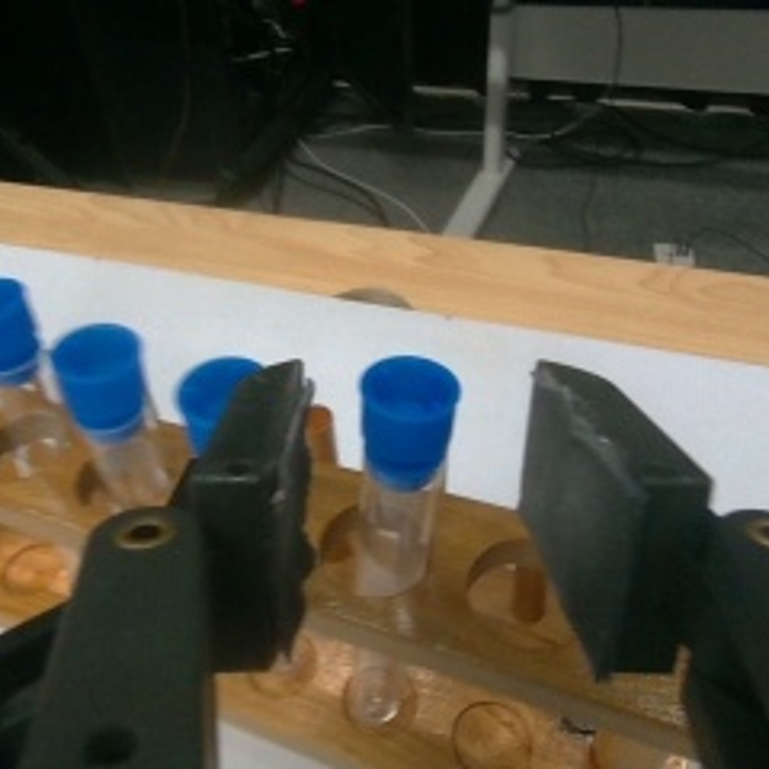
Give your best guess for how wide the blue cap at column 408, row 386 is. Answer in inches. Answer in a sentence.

The span of the blue cap at column 408, row 386 from edge to edge is 0.5 inches.

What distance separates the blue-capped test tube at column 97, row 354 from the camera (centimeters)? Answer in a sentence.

The camera is separated from the blue-capped test tube at column 97, row 354 by 12.9 centimeters.

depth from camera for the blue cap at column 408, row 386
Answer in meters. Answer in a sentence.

The blue cap at column 408, row 386 lies at roughly 0.117 meters from the camera.

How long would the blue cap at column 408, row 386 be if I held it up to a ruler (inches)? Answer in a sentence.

Based on the photo, the length of the blue cap at column 408, row 386 is estimated at 0.9 inches.

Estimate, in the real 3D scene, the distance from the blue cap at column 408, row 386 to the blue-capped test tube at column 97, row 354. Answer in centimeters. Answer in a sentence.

distance from the blue cap at column 408, row 386 to the blue-capped test tube at column 97, row 354 is roughly 5.8 centimeters

